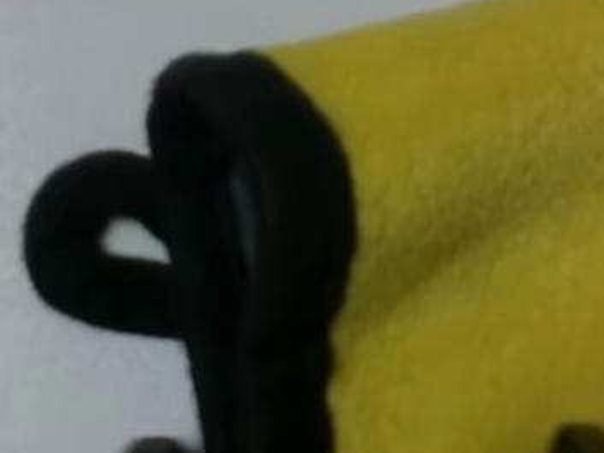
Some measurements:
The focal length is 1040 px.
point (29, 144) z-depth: 12.2 cm
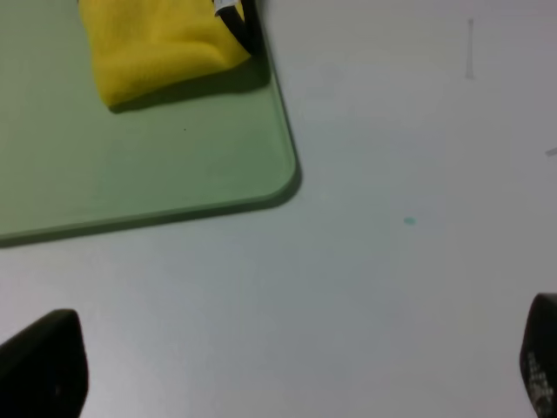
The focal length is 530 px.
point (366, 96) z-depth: 42.4 cm
